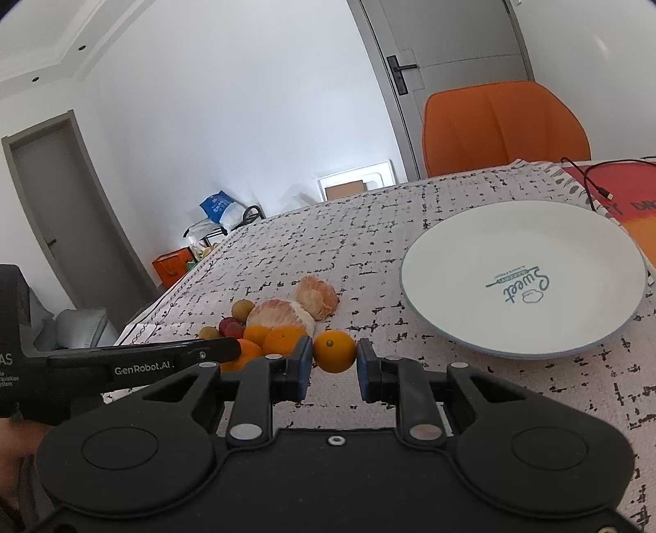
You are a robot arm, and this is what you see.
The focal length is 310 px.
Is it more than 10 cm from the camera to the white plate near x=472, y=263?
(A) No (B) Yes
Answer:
(B)
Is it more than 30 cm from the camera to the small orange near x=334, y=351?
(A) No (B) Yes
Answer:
(A)
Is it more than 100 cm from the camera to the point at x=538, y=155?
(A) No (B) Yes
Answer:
(A)
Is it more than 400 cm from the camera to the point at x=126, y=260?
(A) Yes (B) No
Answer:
(B)
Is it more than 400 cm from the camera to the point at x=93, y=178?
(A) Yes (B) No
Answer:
(B)
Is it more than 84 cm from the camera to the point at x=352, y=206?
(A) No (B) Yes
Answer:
(A)
